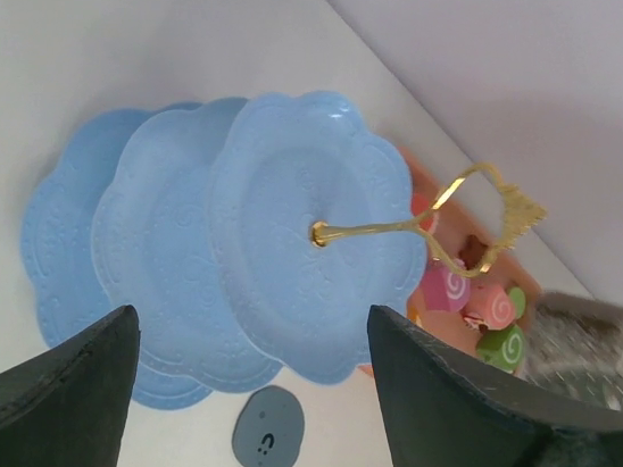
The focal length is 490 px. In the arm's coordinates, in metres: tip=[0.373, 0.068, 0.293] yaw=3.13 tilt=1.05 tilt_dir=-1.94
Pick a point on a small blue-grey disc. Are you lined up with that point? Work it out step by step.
Small blue-grey disc: pixel (271, 425)
Spot straight below the gripper: (73, 300)
Gap right in the picture ≈ 0.193 m
Gap up in the picture ≈ -0.127 m
Picture right, in the arm's axes = (cos(yaw), sin(yaw)) = (cos(3.13), sin(3.13)) = (-1.000, 0.012)
Picture up, in the arm's axes = (-sin(yaw), cos(yaw)) = (-0.012, -1.000)
Move = gap right × picture right + gap up × picture up = 0.193 × (-1.000, 0.012) + (-0.127) × (-0.012, -1.000) = (-0.191, 0.129) m
Goal = tip + move = (0.373, 0.068) + (-0.191, 0.129) = (0.182, 0.197) m
Length of the move = √((-0.191)² + 0.129²) = 0.230 m
Lined up (within 0.02 m)? 0.230 ≥ 0.02, so no
